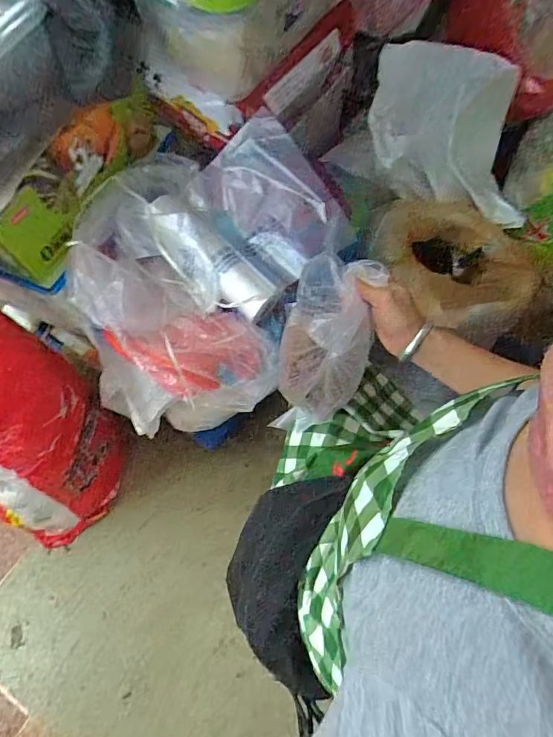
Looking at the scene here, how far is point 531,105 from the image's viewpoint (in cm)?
85.8

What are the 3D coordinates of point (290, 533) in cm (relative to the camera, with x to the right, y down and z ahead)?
(1.6, 18.4, 52.5)

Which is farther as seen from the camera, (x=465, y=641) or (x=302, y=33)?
(x=302, y=33)

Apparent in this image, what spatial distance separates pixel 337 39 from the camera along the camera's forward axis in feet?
2.614

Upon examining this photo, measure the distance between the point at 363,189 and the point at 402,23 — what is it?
1.187 ft

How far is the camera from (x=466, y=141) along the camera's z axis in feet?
2.815

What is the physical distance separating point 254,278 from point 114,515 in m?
0.736

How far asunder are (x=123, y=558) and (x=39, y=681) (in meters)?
0.290

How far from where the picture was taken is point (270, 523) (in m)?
0.541

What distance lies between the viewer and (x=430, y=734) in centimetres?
17.6

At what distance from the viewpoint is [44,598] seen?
1097 millimetres

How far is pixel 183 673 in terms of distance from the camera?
41.18 inches

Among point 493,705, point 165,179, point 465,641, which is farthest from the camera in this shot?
point 165,179

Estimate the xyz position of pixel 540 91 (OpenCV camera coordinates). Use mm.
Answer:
(469, -493, 839)

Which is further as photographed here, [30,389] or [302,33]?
[30,389]

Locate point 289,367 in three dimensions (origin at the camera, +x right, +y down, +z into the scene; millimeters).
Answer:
(18, -2, 638)

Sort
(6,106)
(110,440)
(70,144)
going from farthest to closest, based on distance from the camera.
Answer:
(110,440), (70,144), (6,106)

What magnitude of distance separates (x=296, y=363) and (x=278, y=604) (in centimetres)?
28.9

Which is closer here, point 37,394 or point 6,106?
point 6,106

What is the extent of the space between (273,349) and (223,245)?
0.633 feet

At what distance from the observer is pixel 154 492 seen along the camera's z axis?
3.858 feet

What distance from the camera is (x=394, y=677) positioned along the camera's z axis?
210 mm

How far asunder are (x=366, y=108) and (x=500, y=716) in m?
1.087
